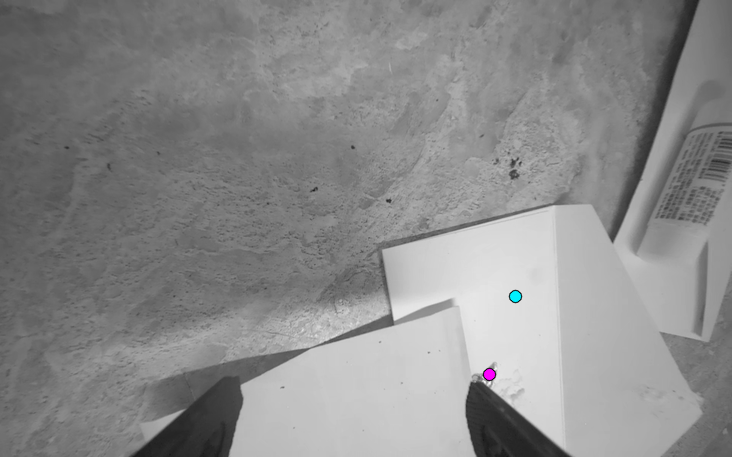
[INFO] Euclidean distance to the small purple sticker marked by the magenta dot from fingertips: 4.4 inches
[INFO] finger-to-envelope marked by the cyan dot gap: 4.7 inches
